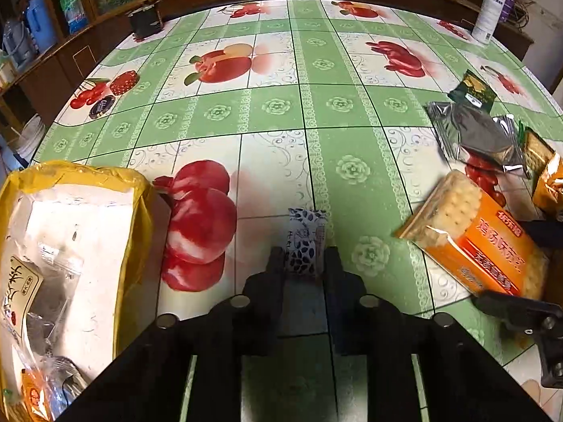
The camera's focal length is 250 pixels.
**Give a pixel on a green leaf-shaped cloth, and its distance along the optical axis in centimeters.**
I don't see the green leaf-shaped cloth anywhere in the frame.

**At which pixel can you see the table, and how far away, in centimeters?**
(348, 116), 18.7 centimeters

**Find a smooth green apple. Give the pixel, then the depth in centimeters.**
I can't see the smooth green apple here.

